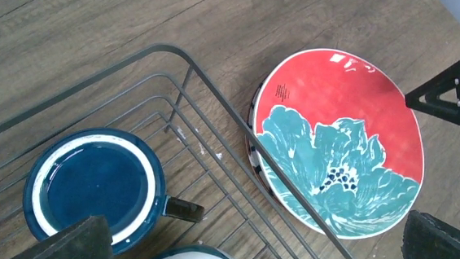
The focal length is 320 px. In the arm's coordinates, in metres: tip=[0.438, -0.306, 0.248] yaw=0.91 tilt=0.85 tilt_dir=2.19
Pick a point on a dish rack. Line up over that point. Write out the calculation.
Dish rack: at (228, 108)
Spot straight below the gripper: (180, 238)
Gap right in the picture ≈ 0.017 m
Gap up in the picture ≈ 0.089 m
Picture right, in the arm's axes = (cos(yaw), sin(yaw)) = (cos(0.91), sin(0.91)) = (0.614, 0.790)
Picture up, in the arm's axes = (-sin(yaw), cos(yaw)) = (-0.790, 0.614)
Move = gap right × picture right + gap up × picture up = 0.017 × (0.614, 0.790) + 0.089 × (-0.790, 0.614) = (-0.060, 0.068) m
Target = tip + move = (0.438, -0.306) + (-0.060, 0.068) = (0.378, -0.238) m
Length of the move = √((-0.060)² + 0.068²) = 0.091 m
Lined up already (within 0.02 m)? 0.091 ≥ 0.02, so no
